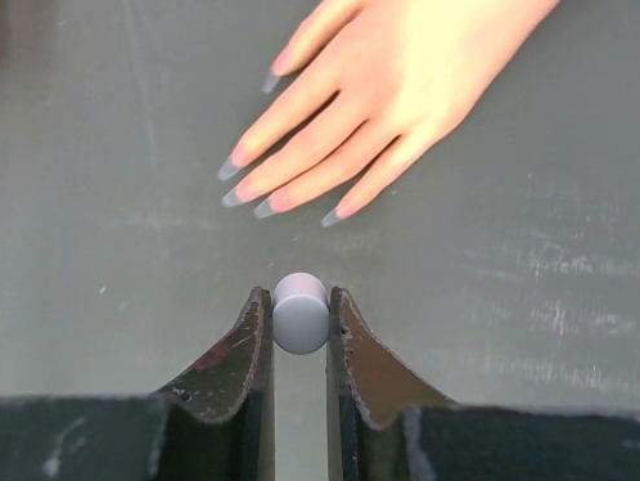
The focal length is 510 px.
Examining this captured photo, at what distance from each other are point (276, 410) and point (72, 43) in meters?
0.245

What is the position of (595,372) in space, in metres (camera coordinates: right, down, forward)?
(0.131, 0.063, 0.238)

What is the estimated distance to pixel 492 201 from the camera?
24.5 cm

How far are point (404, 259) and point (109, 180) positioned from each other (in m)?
0.177

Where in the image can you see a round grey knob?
(300, 317)

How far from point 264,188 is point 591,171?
0.520ft

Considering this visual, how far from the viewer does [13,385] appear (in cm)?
32.2

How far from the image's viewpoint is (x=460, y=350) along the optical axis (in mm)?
253

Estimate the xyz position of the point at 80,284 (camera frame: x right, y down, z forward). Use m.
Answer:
(-0.145, 0.027, 0.305)

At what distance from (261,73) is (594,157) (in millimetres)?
171

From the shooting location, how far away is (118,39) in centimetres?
28.8

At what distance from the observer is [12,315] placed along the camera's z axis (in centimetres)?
31.9

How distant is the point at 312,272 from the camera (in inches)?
10.57

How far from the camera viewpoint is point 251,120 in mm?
271

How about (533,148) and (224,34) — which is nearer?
(533,148)

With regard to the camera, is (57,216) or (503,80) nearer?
(503,80)

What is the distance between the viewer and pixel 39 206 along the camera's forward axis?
308 millimetres

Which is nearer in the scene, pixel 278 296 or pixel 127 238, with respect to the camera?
pixel 278 296
